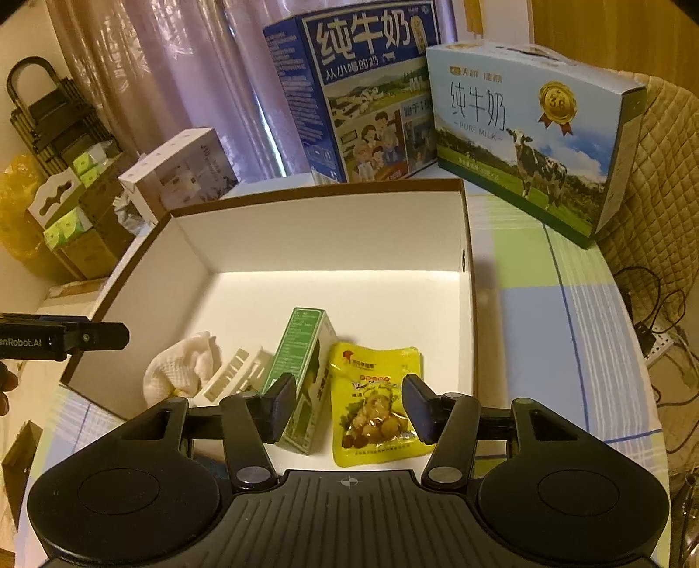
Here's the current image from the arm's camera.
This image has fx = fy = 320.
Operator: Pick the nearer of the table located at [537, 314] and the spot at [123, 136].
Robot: Looks like the table located at [537, 314].
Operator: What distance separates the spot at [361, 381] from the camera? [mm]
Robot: Close to 281 millimetres.
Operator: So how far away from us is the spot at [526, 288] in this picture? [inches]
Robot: It's 12.3 inches away.
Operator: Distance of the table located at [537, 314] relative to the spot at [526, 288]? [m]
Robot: Around 0.035 metres, point to point.
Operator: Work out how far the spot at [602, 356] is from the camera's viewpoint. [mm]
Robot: Roughly 244 millimetres.
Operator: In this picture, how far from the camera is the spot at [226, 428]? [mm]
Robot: 74 millimetres from the camera.
